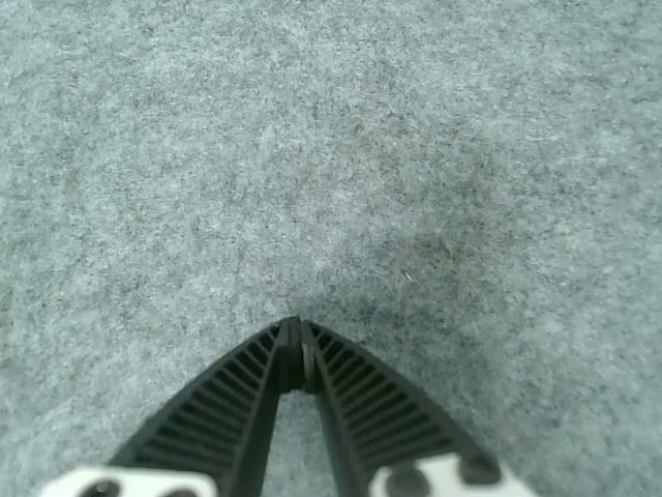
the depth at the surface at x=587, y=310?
16.6 cm.
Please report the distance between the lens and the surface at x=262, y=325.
16.4 cm.
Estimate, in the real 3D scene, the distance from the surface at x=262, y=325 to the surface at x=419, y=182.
8.1 cm.
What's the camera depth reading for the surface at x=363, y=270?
17.0 cm.
